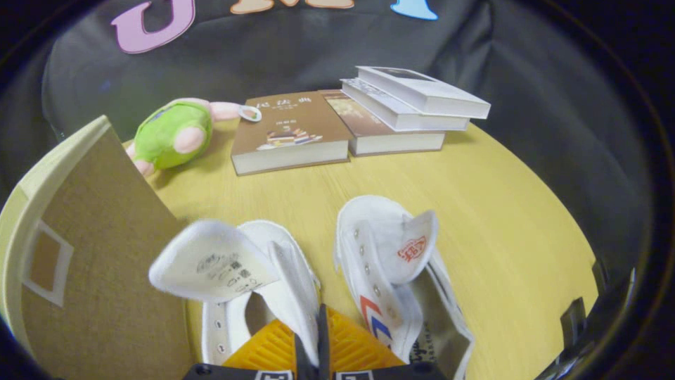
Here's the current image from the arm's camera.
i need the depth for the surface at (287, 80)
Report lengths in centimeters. Roughly 63.0 cm.
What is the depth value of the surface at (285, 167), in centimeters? Roughly 31.9 cm.
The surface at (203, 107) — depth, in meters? Roughly 0.299 m.
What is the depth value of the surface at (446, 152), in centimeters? Roughly 38.6 cm.
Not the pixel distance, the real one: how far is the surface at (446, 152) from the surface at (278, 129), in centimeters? Roughly 29.3 cm.
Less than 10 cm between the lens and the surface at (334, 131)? No.
